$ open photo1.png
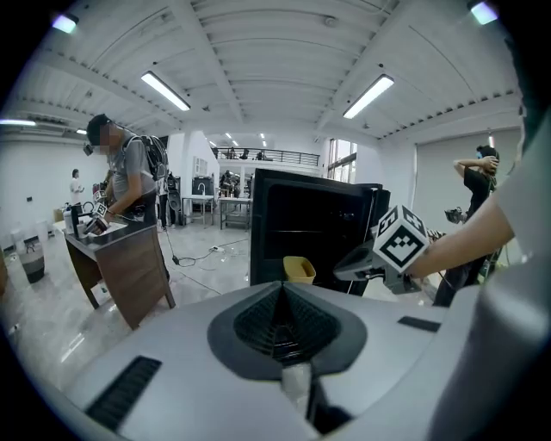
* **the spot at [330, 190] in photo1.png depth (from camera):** 1.1 feet
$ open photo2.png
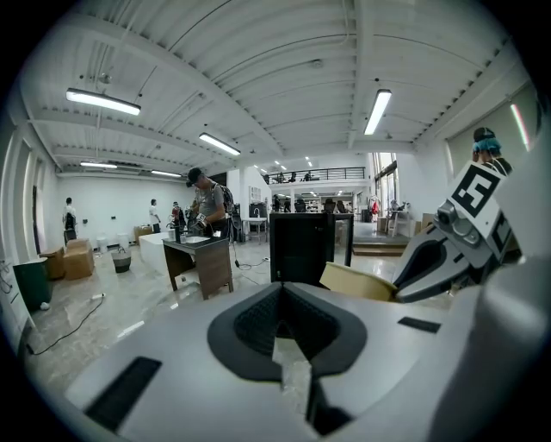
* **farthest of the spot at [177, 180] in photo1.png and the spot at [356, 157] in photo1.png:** The spot at [356, 157] in photo1.png
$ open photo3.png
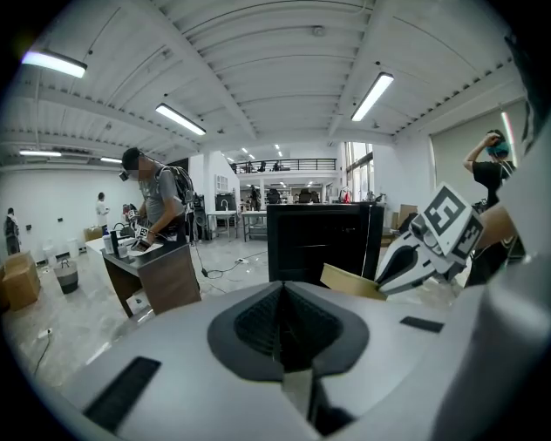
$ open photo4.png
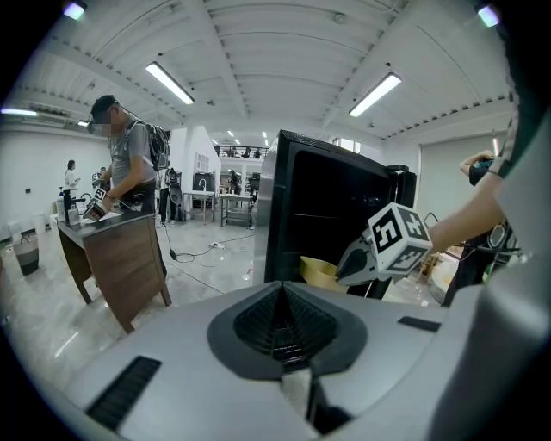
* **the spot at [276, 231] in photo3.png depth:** 1.4 feet
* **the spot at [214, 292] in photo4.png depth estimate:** 3.4 feet
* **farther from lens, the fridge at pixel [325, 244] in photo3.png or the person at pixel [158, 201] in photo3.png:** The person
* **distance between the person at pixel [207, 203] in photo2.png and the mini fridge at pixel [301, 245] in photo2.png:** 4.1 feet
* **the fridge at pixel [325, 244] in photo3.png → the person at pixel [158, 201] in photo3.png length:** 4.4 feet
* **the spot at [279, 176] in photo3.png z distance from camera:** 14.6 feet
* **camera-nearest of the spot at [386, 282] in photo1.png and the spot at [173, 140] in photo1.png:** The spot at [386, 282] in photo1.png
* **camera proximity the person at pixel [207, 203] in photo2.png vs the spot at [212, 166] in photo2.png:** The person at pixel [207, 203] in photo2.png
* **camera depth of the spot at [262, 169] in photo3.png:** 14.5 feet
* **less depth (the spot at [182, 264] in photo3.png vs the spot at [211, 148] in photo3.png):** The spot at [182, 264] in photo3.png
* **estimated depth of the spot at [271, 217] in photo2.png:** 2.6 feet
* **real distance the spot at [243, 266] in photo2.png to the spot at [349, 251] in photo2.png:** 6.4 feet
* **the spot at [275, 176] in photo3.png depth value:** 14.6 feet
